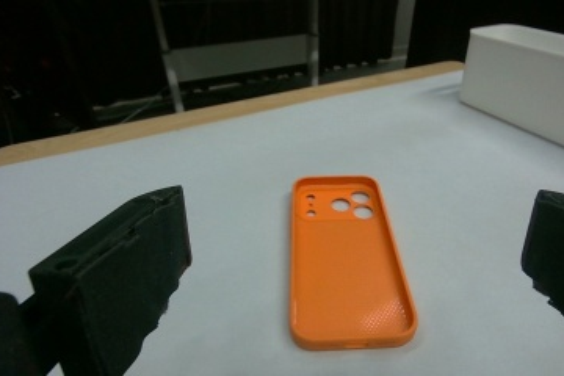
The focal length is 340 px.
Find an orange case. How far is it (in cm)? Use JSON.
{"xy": [353, 312], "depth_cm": 20.6}
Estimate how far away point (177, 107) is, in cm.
163.1
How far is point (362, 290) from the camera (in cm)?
22.0
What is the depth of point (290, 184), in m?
0.316
